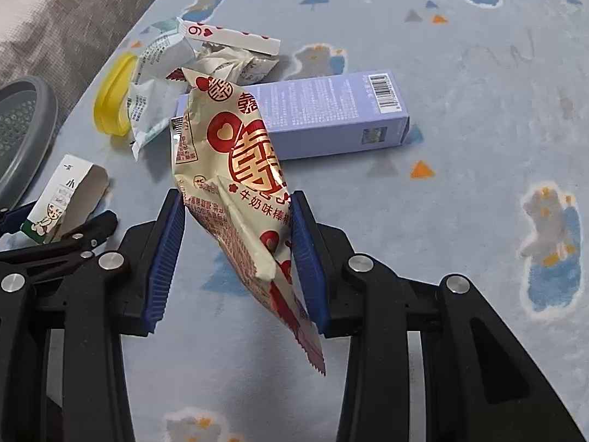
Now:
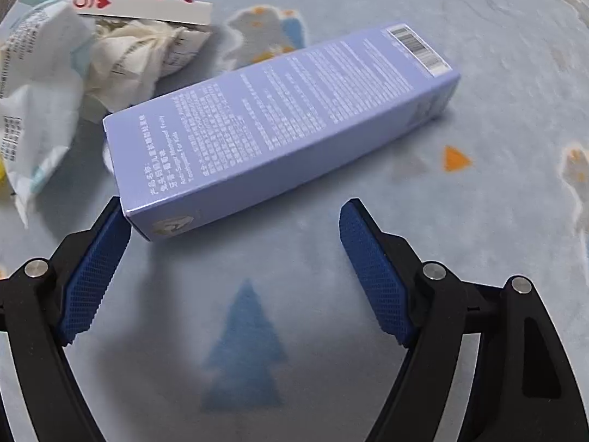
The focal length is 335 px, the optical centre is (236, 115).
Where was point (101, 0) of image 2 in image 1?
[206, 31]
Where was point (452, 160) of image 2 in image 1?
[418, 171]
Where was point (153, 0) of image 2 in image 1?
[240, 35]
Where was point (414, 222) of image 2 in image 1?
[372, 203]
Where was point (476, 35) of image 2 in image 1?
[483, 80]
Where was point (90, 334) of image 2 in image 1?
hidden
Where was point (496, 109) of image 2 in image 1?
[475, 140]
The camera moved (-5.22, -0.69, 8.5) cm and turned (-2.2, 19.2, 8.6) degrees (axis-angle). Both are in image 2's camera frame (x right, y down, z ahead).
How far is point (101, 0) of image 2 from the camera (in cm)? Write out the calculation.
Same point in image 1: (206, 31)
Lens distortion: too large to triangulate
Depth by eye: about 17.0 cm
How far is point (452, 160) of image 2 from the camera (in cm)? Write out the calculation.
Same point in image 1: (418, 171)
Lens distortion: too large to triangulate
Depth by eye: about 13.5 cm
